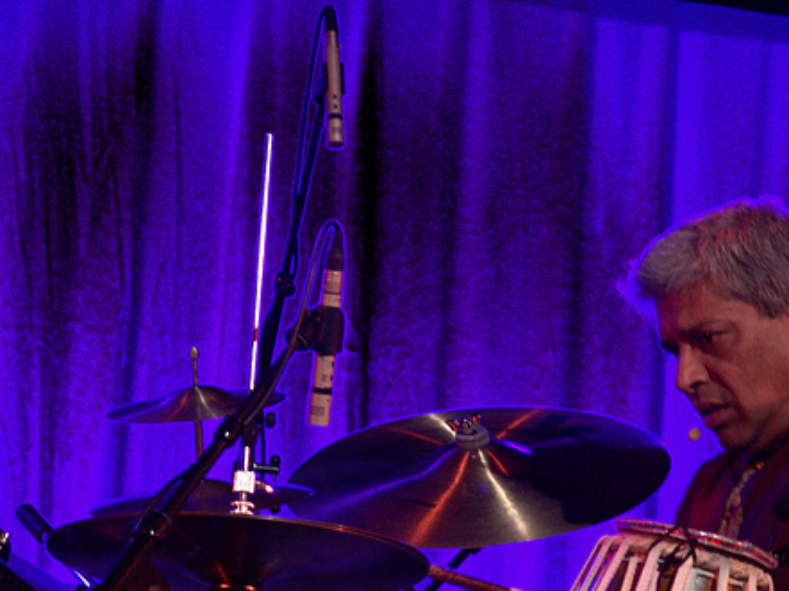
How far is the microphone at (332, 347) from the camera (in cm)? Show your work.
Opposite edges: (340, 229), (318, 427)
Physical size across the line of sight ≈ 22.5 cm
Size in the image = √((340 - 318)² + (427 - 229)²) = 199 px
Focal length ≈ 7170 px
Distance = focal length · physical size / size in the image = 7170 · 22.5 / 199 = 810.7 cm
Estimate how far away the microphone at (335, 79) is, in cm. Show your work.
Opposite edges: (332, 7), (335, 150)
Physical size across the line of sight ≈ 16.3 cm
Size in the image = √((335 - 332)² + (150 - 7)²) = 143 px
Distance = focal length · physical size / size in the image = 7170 · 16.3 / 143 = 817.3 cm
